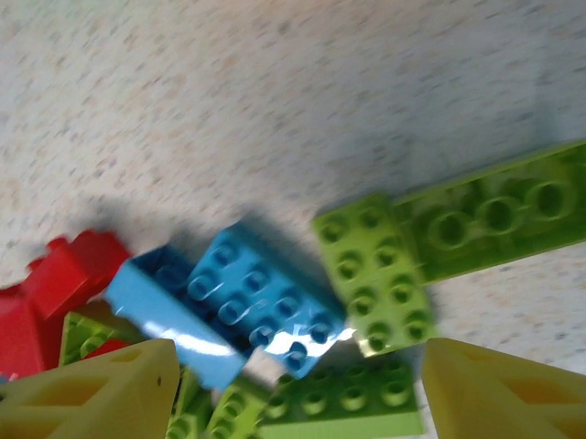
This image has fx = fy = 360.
Is the blue lego near (257, 306) rightward of where the gripper currently is? Write 1 for yes and 0 for no.

0

Robot self-check: advance 2 centimetres in gripper direction; still short of the blue lego near (257, 306)? Write 1 for yes and 0 for no.

1

